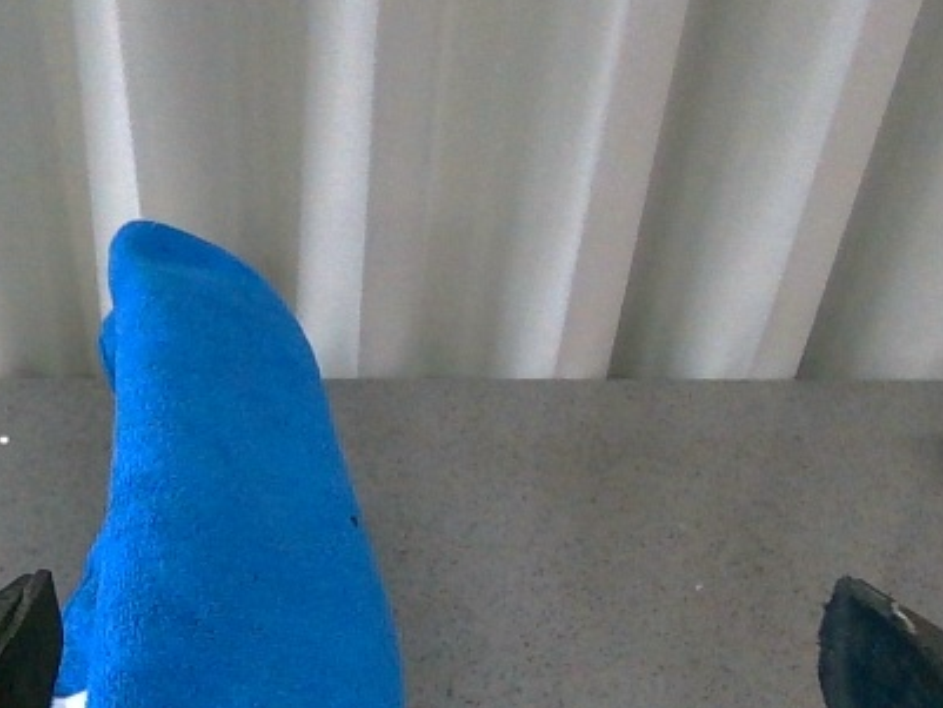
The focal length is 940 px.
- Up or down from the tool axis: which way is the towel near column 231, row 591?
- Down
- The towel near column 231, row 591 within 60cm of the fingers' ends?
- Yes
